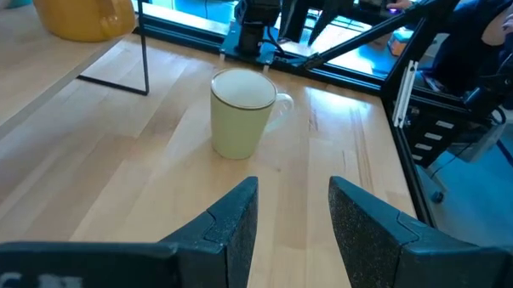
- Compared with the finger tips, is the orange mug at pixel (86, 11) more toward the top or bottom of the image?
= top
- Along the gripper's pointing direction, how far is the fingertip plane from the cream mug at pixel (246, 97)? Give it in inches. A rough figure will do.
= 11
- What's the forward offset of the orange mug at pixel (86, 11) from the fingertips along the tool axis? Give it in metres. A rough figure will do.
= 0.25
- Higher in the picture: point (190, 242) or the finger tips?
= the finger tips
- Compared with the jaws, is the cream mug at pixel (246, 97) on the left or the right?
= left
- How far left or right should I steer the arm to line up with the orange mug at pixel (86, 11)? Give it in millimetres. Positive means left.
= +221
